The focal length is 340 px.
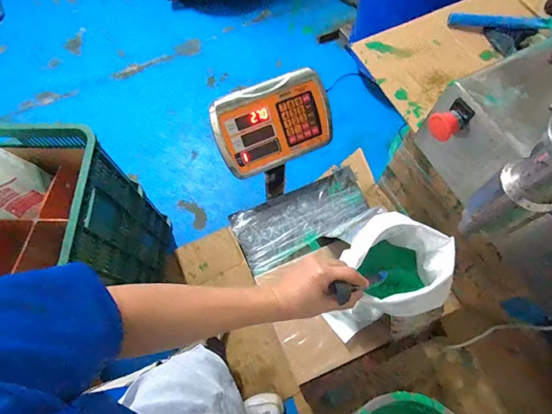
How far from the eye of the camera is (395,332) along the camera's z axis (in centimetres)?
56.6

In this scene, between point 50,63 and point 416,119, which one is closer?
point 416,119

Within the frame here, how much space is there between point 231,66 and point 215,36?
22.3 centimetres

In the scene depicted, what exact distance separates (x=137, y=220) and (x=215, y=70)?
946mm

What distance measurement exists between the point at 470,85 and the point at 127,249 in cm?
85.3

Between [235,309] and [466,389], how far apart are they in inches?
41.50

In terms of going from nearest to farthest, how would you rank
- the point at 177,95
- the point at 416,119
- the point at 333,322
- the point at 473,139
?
the point at 473,139, the point at 416,119, the point at 333,322, the point at 177,95

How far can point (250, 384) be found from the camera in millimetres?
1105

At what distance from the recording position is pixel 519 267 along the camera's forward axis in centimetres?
88.1

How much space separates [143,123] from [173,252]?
2.307ft

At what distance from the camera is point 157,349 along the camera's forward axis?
1.186 feet

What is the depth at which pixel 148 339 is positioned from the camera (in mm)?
354

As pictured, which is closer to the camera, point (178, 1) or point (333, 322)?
point (333, 322)

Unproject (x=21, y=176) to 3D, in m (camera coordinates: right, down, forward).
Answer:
(-0.584, -0.071, 0.782)

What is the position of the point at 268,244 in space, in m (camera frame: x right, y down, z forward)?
(-0.016, 0.082, 0.747)

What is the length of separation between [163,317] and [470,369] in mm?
1105

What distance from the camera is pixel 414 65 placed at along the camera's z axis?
2.085 feet

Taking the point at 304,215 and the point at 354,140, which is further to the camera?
the point at 354,140

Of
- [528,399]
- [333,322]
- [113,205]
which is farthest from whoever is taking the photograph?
[528,399]

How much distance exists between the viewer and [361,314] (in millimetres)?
592

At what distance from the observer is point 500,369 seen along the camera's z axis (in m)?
1.17

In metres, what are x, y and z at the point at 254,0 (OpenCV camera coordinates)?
(-0.112, -1.058, 1.744)

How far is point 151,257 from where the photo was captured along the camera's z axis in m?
1.05
